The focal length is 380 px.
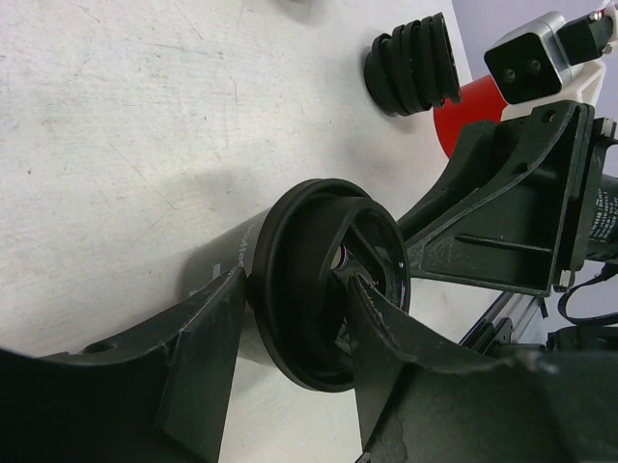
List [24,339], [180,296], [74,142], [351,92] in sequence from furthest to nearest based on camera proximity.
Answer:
[351,92] > [180,296] > [74,142] > [24,339]

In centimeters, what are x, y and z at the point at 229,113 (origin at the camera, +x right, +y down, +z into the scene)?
(-5.3, -8.4, 25.8)

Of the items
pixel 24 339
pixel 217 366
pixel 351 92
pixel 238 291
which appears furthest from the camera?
pixel 351 92

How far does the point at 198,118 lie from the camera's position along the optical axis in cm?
24.0

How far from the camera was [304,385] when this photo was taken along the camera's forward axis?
0.140m

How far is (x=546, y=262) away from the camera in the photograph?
19.5 cm

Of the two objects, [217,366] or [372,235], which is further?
[372,235]

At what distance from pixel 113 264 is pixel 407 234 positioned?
15.6 centimetres

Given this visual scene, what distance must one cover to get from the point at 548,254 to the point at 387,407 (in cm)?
16.8

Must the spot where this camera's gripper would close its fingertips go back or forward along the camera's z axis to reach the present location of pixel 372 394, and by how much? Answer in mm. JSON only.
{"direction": "back", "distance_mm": 64}

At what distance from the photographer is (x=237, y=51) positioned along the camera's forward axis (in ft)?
0.898

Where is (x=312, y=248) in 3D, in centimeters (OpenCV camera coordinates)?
(0.2, 0.5, 13.9)

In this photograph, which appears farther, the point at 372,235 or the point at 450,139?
the point at 450,139

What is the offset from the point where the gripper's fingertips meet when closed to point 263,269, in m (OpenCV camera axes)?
(-0.011, -0.005, -0.012)

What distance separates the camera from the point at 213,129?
24.7 centimetres

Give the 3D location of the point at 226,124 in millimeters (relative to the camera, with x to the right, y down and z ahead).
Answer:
(-54, -75, 255)

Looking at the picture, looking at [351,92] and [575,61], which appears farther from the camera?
[351,92]

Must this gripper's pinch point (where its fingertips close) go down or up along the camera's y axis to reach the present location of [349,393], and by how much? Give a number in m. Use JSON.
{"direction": "down", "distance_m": 0.105}

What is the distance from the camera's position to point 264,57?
293 mm

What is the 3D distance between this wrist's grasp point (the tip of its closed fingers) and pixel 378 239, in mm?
44

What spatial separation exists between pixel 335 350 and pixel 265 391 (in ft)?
0.396

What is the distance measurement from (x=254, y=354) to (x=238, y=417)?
0.089m

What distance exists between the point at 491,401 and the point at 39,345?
0.608 feet

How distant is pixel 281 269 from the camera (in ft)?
0.469

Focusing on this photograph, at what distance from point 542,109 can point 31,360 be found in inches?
9.28

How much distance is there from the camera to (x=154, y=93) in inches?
8.70

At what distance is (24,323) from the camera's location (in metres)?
0.159
